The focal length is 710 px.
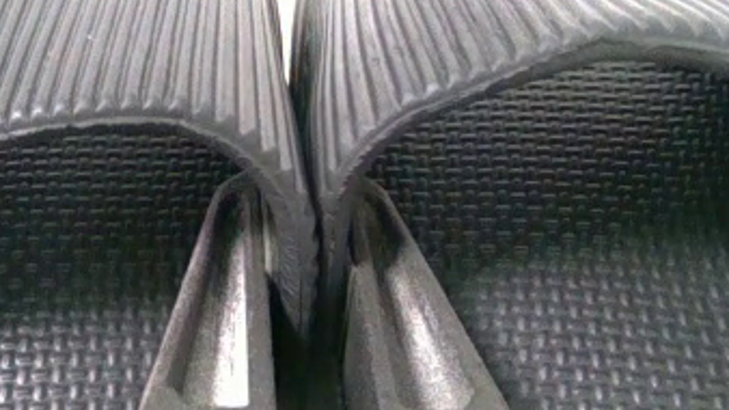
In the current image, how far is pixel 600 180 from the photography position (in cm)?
14.0

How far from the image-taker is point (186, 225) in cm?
12.3

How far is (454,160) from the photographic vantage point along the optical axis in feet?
0.435

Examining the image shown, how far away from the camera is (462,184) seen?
0.132 metres

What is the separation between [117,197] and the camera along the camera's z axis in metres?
0.125

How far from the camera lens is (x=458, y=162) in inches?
5.22

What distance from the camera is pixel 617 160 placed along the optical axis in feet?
0.458

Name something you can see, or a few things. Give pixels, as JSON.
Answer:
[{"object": "black slippers", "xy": [80, 80]}]

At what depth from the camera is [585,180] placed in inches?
5.49
